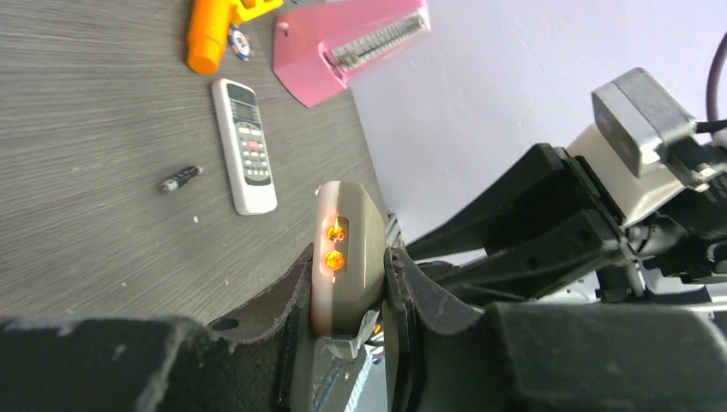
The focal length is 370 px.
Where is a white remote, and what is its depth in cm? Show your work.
Location: (233, 96)
Endpoints: (231, 81), (258, 214)
Apparent size = sqrt((258 - 231)^2 + (214 - 81)^2) = 136 px
Physical size ≈ 13.4 cm
Depth = focal length * physical size / apparent size = 370 * 13.4 / 136 = 36.5 cm
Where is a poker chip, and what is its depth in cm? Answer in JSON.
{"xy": [238, 40], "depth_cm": 41.4}
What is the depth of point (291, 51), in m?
0.474
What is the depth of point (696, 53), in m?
0.625
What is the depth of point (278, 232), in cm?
41.5
